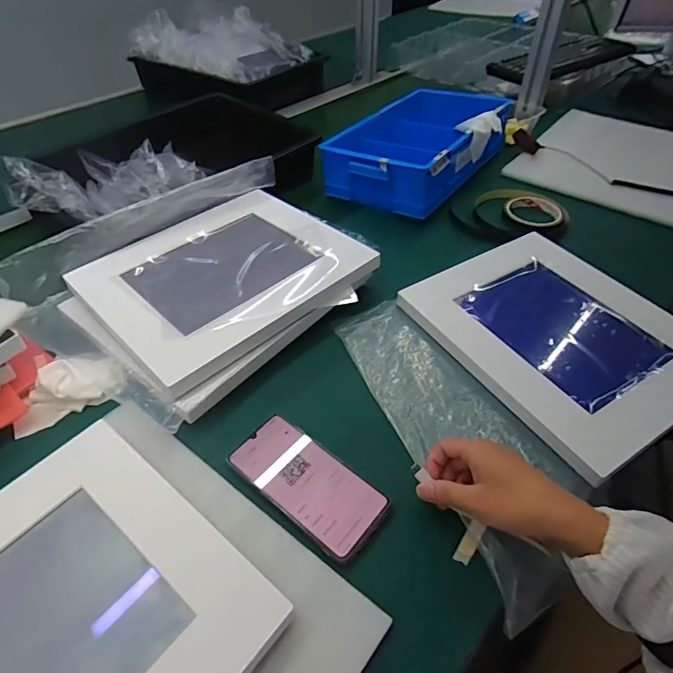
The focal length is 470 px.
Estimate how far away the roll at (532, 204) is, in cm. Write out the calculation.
Edges: (503, 205), (566, 218)
Real span across the view ≈ 10.0 cm
Span in the image = sqrt((566 - 503)^2 + (218 - 205)^2) = 64 px
Depth = focal length * real span / span in the image = 470 * 10.0 / 64 = 73.4 cm
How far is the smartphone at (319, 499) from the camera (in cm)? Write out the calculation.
Edges: (254, 432), (370, 536)
Real span across the view ≈ 14.4 cm
Span in the image = sqrt((370 - 254)^2 + (536 - 432)^2) = 156 px
Depth = focal length * real span / span in the image = 470 * 14.4 / 156 = 43.4 cm
